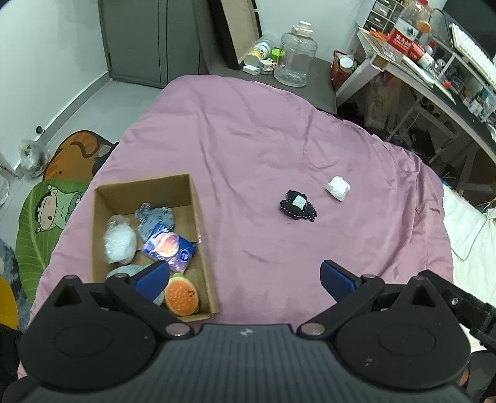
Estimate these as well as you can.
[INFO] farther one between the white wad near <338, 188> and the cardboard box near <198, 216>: white wad
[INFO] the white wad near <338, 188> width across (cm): 4.4
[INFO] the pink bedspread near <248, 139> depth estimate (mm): 489
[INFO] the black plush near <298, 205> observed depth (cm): 41.5
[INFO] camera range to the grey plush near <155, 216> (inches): 14.1
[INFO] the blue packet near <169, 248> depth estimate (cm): 32.8
